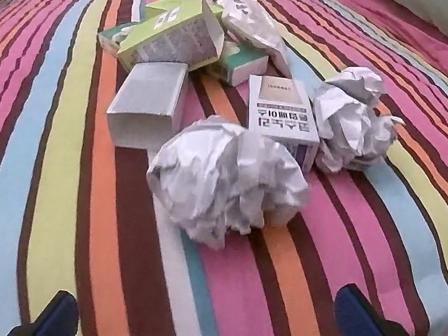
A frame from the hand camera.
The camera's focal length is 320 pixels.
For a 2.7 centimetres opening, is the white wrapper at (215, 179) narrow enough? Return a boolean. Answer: false
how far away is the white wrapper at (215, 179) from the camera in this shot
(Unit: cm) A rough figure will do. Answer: 14 centimetres
